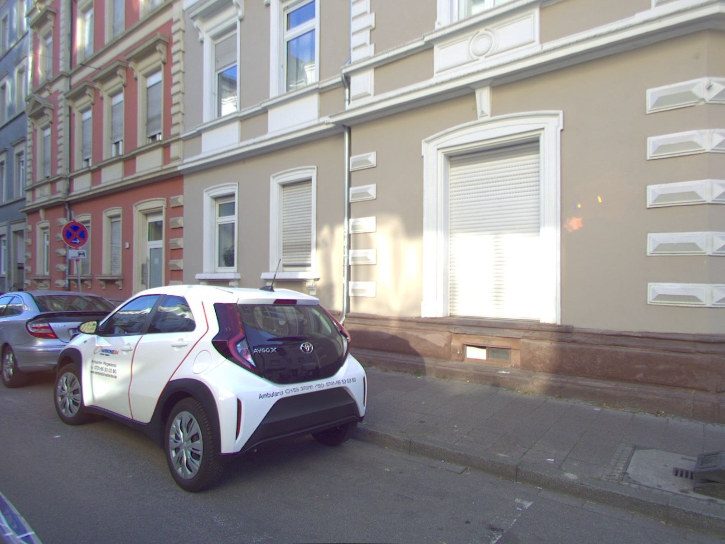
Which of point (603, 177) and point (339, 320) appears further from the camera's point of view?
point (603, 177)

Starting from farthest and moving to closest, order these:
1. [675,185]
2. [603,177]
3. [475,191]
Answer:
1. [475,191]
2. [603,177]
3. [675,185]

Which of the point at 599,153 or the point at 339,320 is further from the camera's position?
the point at 599,153

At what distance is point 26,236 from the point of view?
18.1 meters

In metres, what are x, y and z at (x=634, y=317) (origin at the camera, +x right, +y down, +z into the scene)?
(3.12, 0.51, 5.31)

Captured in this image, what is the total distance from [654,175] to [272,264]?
6.66m

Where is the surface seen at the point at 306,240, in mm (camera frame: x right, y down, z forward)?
(-1121, -604, 8945)

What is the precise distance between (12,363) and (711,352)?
8.74m

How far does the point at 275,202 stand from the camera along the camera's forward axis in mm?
9280

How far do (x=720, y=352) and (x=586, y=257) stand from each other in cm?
161

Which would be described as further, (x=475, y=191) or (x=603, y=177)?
(x=475, y=191)

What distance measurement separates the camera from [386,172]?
741 centimetres

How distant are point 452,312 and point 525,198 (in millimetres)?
1922

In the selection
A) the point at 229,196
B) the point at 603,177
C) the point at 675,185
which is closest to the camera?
the point at 675,185

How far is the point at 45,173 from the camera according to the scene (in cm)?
1719

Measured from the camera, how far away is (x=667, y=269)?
515cm

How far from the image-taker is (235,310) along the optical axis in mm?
3553

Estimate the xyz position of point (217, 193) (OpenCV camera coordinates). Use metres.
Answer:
(-3.43, -1.81, 10.55)

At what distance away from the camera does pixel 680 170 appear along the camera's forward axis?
5080 mm

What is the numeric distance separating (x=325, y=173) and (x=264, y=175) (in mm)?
1695

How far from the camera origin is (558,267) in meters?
5.84

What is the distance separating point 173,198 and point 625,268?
10.3 meters

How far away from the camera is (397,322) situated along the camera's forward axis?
23.5 feet
